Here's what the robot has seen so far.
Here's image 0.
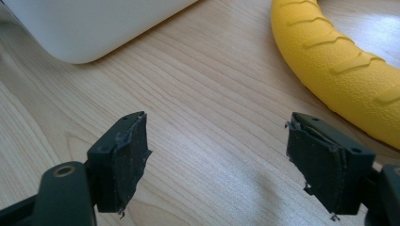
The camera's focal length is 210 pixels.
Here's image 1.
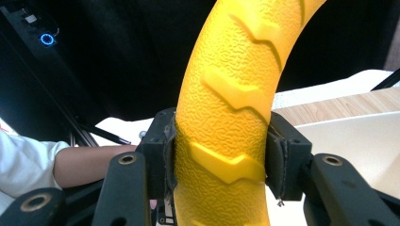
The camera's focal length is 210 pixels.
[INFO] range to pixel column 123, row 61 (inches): 46.2
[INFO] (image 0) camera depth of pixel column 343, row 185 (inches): 2.6
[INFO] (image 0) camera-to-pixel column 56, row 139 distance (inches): 6.1
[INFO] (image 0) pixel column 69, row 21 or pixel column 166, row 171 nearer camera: pixel column 166, row 171
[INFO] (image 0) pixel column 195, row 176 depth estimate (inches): 5.2
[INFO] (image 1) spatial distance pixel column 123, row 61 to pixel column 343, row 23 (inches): 46.7
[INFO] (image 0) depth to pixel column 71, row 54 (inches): 7.0
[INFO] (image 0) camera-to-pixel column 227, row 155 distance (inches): 5.5
